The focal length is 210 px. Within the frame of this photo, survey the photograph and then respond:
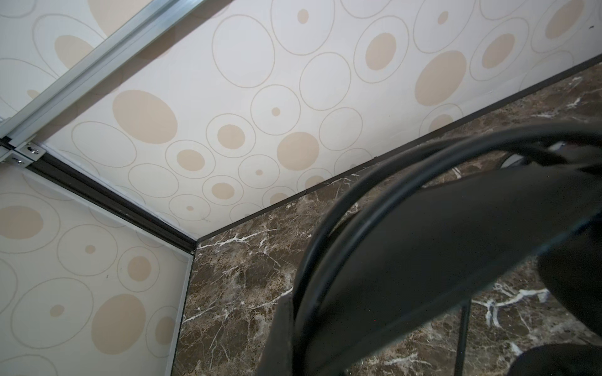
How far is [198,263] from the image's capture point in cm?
58.4

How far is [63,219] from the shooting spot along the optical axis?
42.1 centimetres

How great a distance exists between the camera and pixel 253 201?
60.0 centimetres

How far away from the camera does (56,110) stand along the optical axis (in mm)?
338

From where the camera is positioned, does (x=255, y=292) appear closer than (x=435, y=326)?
No

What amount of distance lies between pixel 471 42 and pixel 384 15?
0.191m

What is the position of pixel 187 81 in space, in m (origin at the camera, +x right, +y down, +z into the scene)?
(-0.197, -0.176, 0.373)

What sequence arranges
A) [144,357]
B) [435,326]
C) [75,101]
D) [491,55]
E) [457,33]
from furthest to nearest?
[144,357] > [491,55] > [457,33] > [75,101] > [435,326]

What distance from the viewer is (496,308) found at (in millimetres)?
287

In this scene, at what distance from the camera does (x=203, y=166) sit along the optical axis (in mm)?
498

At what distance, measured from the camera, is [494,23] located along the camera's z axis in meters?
0.382

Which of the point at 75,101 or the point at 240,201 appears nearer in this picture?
the point at 75,101

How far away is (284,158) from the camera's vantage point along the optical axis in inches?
20.43

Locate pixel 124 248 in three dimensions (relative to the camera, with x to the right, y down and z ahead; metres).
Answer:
(-0.418, 0.137, 0.505)

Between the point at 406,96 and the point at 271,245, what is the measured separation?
0.439 m

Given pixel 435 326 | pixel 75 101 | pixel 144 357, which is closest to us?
pixel 435 326

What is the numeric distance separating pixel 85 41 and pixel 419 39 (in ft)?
1.788

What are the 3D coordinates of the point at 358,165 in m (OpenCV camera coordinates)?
(0.157, -0.053, 0.547)

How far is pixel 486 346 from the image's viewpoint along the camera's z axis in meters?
0.271

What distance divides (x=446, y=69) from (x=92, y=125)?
2.301 ft

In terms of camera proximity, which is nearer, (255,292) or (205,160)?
(255,292)

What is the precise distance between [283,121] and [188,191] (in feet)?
0.982

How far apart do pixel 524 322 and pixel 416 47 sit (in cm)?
43.1
